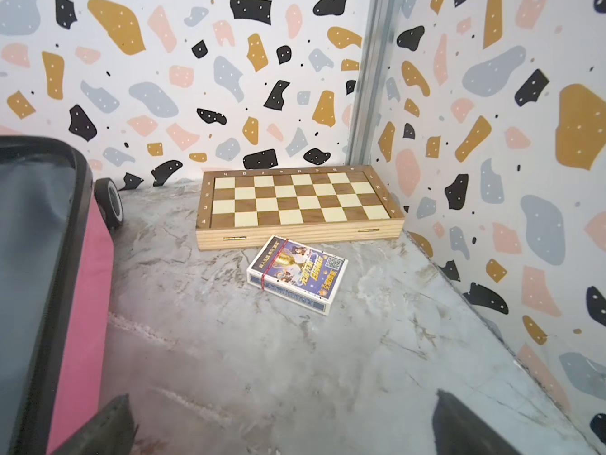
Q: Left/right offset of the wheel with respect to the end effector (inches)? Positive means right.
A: -8.0
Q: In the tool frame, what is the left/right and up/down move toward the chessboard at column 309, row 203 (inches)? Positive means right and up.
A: [1.1, -1.7]
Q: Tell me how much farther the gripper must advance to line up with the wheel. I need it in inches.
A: 10.4
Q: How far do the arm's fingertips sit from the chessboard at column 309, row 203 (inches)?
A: 11.3
